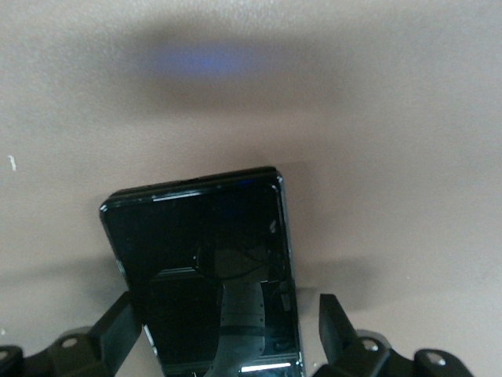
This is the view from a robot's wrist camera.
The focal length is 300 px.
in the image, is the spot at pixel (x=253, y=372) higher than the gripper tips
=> no
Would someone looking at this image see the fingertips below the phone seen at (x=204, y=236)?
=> yes
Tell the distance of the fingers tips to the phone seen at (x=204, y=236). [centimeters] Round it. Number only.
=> 6
